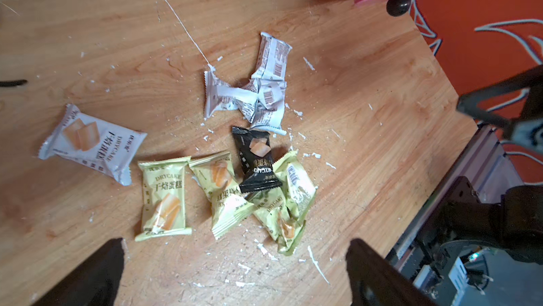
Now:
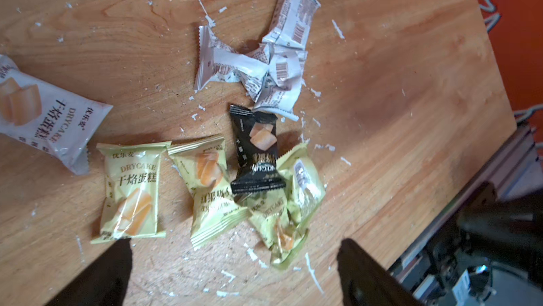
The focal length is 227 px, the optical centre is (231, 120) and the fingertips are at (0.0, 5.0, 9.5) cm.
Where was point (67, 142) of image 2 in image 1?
[117, 161]
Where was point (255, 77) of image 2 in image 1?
[249, 103]
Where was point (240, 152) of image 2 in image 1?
[243, 162]
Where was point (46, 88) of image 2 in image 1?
[101, 124]
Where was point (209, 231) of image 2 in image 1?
[225, 223]
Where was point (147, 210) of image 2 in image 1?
[177, 210]
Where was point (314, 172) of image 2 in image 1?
[304, 174]
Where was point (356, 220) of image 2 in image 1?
[348, 216]
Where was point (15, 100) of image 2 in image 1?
[81, 133]
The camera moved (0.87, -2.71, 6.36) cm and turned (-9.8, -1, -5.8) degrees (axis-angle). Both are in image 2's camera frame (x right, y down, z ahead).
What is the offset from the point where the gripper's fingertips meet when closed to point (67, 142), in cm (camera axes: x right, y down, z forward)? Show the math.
In image 1: (117, 161)
Lens distortion: small
Corrected for the turn = (117, 161) rotated by (9.8, 1, 5.8) degrees = (122, 110)
Shift in x = 122 - 67 = 55 px
Pixels from centre = 122 - 231 = -109 px
Depth = (focal length * move right - pixels from centre * move ahead) / shift = (227 * 0.87 - (-109) * 6.36) / 55 = (197.49 - (-693.24)) / 55 = 890.73 / 55 = 16.2 cm
Right of the camera = (x - centre x) * depth / focal length = (67 - 231) * 16.2 / 227 = -11.7 cm
Down from the camera = (y - centre y) * depth / focal length = (142 - 120) * 16.2 / 227 = 1.6 cm
From the fingertips = (right, down, depth) - fingertips = (-11.7, 1.6, 16.2) - (0.0, 5.0, 9.5) = (-11.7, -3.4, 6.7) cm
Between the fingers? no
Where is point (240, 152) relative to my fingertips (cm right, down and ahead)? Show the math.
In image 1: (243, 162)
Lens distortion: small
Corrected for the turn = (243, 162) rotated by (9.8, 1, 5.8) degrees = (244, 124)
Shift in y = 124 - 152 = -28 px
Pixels from centre = 124 - 120 = 4 px
Depth = (focal length * move down - pixels from centre * move ahead) / shift = (227 * (-2.71) - 4 * 6.36) / (-28) = (-615.17 - 25.44) / (-28) = -640.61 / (-28) = 22.9 cm
Right of the camera: about 0.9 cm
Down from the camera: about 3.0 cm
From the fingertips = (right, down, depth) - fingertips = (0.9, 3.0, 22.9) - (0.0, 5.0, 9.5) = (0.9, -2.0, 13.4) cm
Between the fingers? no
